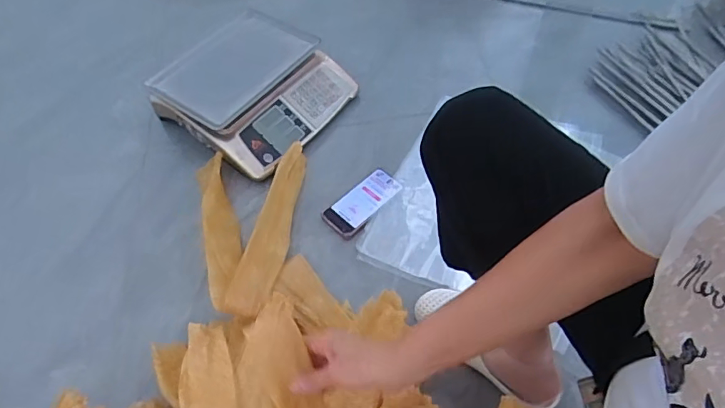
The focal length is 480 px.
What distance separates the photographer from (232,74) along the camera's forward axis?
0.97 meters

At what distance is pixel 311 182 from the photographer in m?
0.96

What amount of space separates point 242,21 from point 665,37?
964 mm

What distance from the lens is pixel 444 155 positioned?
1.701 feet

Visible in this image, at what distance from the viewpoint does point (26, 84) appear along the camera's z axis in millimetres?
1154

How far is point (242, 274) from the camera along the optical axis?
786mm

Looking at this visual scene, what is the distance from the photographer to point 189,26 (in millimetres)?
1467

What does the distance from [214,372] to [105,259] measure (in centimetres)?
35.3

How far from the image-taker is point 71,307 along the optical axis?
837mm

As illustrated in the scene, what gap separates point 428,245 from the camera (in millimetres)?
869

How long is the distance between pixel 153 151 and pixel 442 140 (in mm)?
767

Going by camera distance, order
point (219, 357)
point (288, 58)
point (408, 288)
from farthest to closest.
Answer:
point (288, 58) > point (408, 288) > point (219, 357)

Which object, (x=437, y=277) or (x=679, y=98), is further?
(x=679, y=98)

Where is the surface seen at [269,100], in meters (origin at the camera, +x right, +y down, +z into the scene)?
(-0.192, -0.214, 1.000)

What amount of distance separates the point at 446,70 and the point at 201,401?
2.884ft

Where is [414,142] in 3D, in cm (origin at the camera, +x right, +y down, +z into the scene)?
(11.3, -13.3, 104.3)

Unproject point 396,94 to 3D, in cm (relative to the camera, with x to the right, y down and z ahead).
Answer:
(7.7, -24.8, 109.6)

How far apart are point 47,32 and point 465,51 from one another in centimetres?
108.5

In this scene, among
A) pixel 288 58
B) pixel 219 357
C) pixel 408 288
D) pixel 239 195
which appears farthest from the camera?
pixel 288 58

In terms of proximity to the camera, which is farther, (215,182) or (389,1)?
(389,1)

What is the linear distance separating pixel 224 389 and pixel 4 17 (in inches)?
50.00

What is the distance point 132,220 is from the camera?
0.92m

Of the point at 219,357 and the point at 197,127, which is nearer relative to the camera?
the point at 219,357
